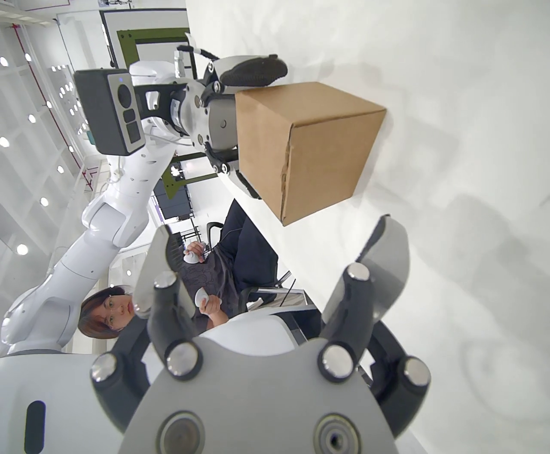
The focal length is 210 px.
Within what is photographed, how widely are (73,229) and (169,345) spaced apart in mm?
7391

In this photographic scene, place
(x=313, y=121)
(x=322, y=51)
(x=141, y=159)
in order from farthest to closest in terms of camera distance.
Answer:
(x=141, y=159), (x=322, y=51), (x=313, y=121)

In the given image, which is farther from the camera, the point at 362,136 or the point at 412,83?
the point at 362,136

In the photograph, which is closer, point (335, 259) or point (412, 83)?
point (412, 83)

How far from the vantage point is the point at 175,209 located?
5485 mm

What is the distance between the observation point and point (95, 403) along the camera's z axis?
275 mm

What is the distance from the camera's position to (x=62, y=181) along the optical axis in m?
5.50

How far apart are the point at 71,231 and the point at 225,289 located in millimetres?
6604

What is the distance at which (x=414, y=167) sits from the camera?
13.4 centimetres

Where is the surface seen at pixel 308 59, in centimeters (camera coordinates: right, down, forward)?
(3.9, -14.6, 18.6)

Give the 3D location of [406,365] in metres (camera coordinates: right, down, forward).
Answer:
(0.047, 0.050, 0.063)

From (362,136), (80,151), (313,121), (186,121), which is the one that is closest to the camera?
(313,121)

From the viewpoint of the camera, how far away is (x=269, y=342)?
0.43m

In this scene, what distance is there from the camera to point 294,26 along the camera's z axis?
0.18 m

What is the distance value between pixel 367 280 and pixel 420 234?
10.4 centimetres

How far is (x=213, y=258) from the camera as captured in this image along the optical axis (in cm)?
100.8

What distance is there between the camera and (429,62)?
0.10 m

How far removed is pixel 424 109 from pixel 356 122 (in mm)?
40

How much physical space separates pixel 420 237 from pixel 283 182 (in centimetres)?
11.0

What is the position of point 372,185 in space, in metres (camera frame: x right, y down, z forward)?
(0.089, -0.025, 0.171)

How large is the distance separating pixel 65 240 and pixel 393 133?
718.8 centimetres

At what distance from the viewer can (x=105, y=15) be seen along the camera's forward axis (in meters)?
1.08

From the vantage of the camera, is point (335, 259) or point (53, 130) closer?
point (335, 259)
